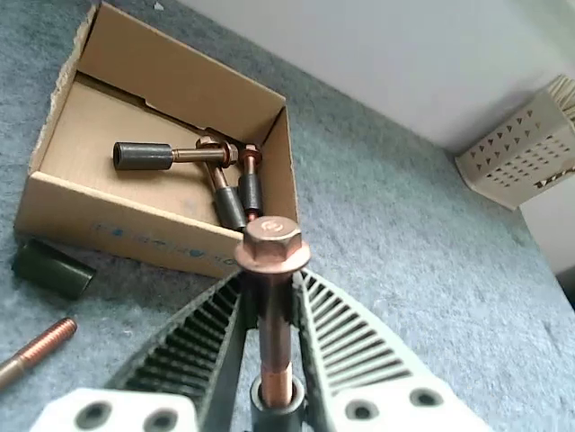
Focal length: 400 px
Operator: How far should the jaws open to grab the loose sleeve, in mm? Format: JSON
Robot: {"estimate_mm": 19}
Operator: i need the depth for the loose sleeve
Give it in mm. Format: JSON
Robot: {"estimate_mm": 197}
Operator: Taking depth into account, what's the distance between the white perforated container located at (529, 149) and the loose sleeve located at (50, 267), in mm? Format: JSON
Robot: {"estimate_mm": 599}
